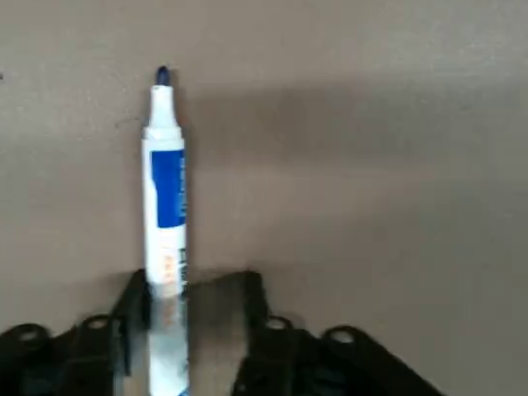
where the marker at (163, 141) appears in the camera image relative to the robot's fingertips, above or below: Above
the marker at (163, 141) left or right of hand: Left
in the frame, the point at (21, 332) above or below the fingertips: Below
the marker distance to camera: 13.0 cm
